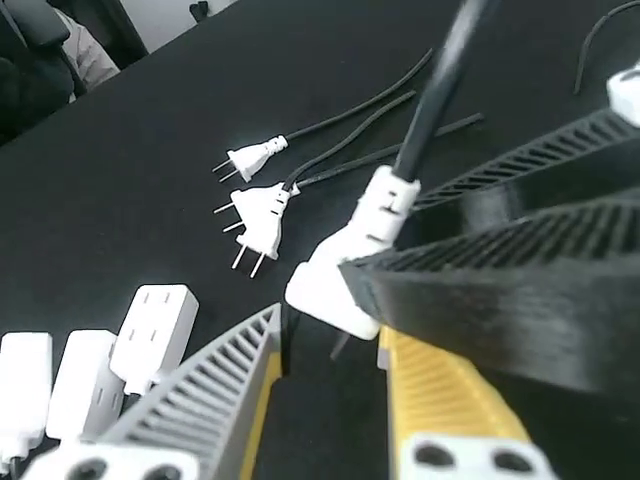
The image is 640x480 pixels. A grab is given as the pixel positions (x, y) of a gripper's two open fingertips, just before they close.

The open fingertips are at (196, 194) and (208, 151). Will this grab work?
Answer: No

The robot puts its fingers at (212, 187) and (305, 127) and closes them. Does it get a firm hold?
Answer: Yes

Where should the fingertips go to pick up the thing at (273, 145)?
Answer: [[240, 144], [282, 172]]

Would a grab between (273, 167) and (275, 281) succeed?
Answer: Yes

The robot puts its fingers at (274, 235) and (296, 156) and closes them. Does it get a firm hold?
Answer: No

